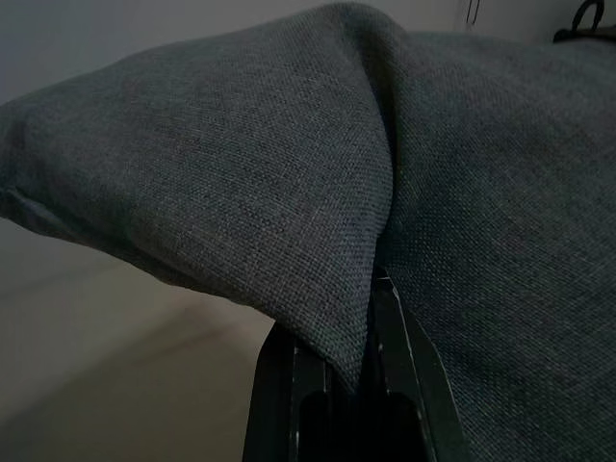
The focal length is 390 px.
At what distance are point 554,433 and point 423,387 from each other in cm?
3.1

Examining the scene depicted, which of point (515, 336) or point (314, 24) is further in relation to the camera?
point (314, 24)

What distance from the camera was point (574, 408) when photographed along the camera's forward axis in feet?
0.239

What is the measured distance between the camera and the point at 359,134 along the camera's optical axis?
92mm

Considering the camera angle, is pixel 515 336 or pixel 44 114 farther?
pixel 44 114

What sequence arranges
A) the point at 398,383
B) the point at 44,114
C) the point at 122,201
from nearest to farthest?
1. the point at 398,383
2. the point at 122,201
3. the point at 44,114

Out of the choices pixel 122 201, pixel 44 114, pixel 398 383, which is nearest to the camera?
pixel 398 383

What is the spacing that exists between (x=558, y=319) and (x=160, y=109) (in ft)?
0.350

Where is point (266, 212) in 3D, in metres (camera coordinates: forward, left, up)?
(0.077, 0.009, 0.003)

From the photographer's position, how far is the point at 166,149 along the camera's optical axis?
9.4 centimetres

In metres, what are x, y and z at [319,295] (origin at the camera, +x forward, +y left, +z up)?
(0.070, -0.001, -0.012)

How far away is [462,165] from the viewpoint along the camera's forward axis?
0.095m

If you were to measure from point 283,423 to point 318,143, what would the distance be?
0.056 meters

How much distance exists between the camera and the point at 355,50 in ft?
0.360

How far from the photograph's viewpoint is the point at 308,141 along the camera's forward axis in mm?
87

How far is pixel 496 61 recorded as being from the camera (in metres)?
0.117

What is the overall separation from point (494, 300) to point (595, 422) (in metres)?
0.027

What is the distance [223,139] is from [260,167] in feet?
0.044

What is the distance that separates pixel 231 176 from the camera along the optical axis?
8.3cm

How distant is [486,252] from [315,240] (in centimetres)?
4.1

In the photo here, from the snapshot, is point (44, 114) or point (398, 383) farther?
point (44, 114)

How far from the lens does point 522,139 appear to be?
0.096m

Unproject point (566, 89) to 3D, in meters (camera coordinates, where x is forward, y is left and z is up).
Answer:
(0.110, -0.072, 0.040)
